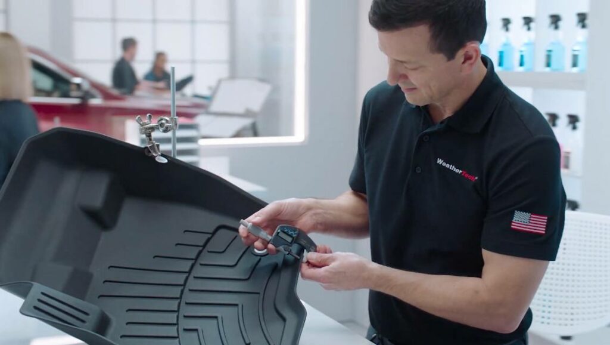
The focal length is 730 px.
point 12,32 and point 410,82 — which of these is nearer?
point 410,82

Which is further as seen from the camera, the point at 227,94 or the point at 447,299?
the point at 227,94

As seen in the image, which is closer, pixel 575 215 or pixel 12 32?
pixel 575 215

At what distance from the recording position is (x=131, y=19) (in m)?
3.52

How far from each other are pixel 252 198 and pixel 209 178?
9 centimetres

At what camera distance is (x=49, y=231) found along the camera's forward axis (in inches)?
51.2

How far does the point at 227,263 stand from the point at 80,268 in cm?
27

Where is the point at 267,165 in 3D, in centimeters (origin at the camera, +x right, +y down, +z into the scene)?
(-19, -3, 370)

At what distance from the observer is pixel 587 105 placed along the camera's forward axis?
8.02 feet

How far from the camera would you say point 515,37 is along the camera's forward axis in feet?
9.57

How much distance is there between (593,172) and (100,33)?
2268 millimetres

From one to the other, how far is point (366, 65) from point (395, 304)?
7.85 feet

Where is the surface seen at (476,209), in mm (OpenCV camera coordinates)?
(321, 68, 1368)

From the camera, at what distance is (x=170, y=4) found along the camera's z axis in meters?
3.57

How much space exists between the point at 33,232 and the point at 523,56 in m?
2.12

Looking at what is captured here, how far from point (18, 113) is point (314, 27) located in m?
1.47

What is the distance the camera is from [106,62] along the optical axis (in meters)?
3.49

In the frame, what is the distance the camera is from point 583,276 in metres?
1.88

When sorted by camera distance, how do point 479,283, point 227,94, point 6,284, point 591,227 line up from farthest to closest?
point 227,94 > point 591,227 > point 479,283 > point 6,284

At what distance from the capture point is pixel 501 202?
1.31 m

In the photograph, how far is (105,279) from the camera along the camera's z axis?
4.31 feet

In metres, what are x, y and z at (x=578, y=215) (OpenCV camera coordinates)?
(0.72, 0.11, 1.92)

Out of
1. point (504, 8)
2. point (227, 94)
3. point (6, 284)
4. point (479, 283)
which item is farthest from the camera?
point (227, 94)
